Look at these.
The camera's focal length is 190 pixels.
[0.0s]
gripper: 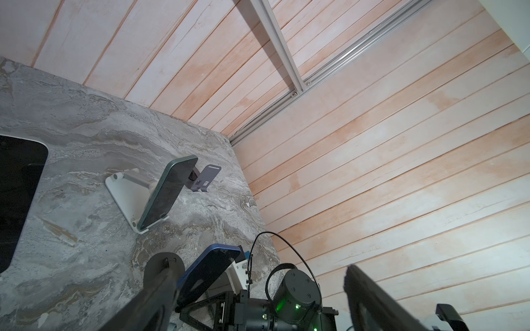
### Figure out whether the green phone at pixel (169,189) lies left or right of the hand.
I'd say left.

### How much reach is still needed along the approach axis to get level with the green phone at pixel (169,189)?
Estimated 21.1 cm.

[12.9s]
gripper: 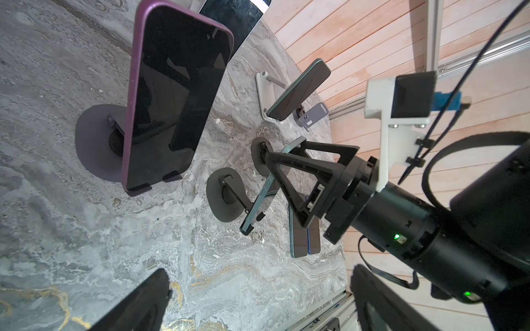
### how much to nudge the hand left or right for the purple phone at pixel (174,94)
Best guess: 6.1 cm to the left.

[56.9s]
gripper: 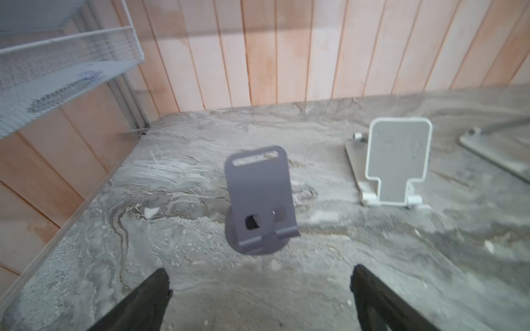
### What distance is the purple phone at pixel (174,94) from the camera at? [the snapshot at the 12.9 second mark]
That's 13.7 cm.

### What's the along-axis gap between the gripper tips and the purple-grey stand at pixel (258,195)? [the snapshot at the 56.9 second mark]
That'd be 8.4 cm.

